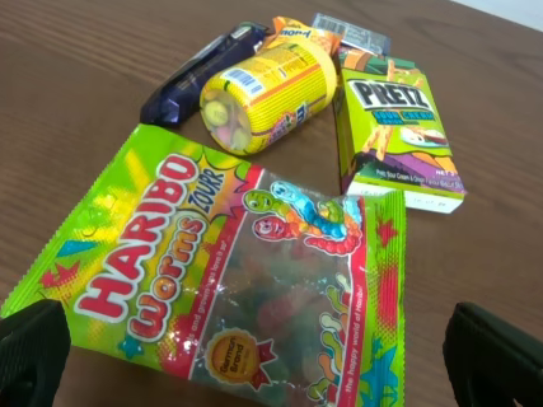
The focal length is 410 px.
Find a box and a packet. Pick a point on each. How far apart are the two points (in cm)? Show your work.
Box: pixel (393, 140), depth ≈ 28.4 cm
Packet: pixel (220, 274), depth ≈ 20.8 cm
Offset in the image plane ≈ 13.5 cm
Depth offset = 28.4 - 20.8 = 7.6 cm
Distance = √(offset in the image plane² + depth offset²) = √(13.5² + 7.6²) = 15.5 cm
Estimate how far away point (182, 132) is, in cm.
29.1
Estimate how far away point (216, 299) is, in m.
0.199
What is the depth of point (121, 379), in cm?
18.7
